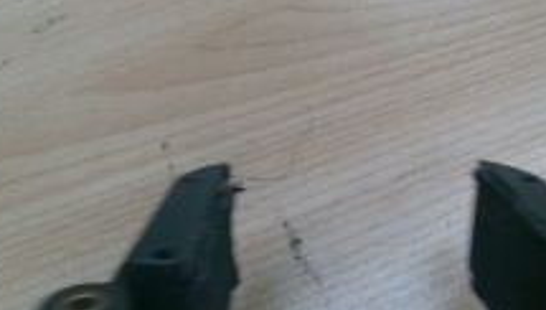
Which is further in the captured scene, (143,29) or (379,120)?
(143,29)

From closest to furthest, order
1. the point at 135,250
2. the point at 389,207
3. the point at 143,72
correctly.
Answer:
1. the point at 135,250
2. the point at 389,207
3. the point at 143,72

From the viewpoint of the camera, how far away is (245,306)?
4.71 inches

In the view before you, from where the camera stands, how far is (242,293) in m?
0.121

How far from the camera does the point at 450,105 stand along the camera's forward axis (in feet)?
0.447

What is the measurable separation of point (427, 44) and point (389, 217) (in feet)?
0.165

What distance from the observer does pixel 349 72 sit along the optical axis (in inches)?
5.68

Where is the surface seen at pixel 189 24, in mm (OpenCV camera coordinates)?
(-23, -37, 158)

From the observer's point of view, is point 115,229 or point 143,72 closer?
point 115,229

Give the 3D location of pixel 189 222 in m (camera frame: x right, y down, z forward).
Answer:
(-0.012, 0.010, 0.081)

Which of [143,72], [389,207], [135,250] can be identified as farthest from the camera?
[143,72]

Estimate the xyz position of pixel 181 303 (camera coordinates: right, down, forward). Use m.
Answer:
(-0.012, 0.019, 0.071)

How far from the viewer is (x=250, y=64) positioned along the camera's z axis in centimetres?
14.9

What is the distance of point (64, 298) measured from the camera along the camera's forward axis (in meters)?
0.069

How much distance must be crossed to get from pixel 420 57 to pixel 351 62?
0.018 m

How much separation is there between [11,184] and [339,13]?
9.7 cm

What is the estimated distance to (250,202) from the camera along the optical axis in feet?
0.430

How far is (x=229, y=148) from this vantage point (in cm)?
13.8

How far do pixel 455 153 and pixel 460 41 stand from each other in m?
0.033

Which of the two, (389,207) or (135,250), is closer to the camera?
(135,250)

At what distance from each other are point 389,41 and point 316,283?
6.8 cm

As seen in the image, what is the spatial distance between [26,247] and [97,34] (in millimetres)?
64

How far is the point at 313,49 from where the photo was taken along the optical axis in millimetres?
149
